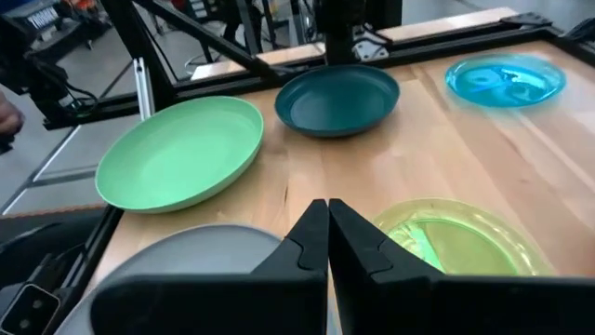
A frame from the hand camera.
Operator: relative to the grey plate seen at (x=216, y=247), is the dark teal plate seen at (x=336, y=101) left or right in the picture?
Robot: Right
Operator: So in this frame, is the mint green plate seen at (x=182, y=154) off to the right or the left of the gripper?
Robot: Left
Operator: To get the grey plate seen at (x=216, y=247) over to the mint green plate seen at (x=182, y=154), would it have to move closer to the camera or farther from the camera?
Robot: Farther
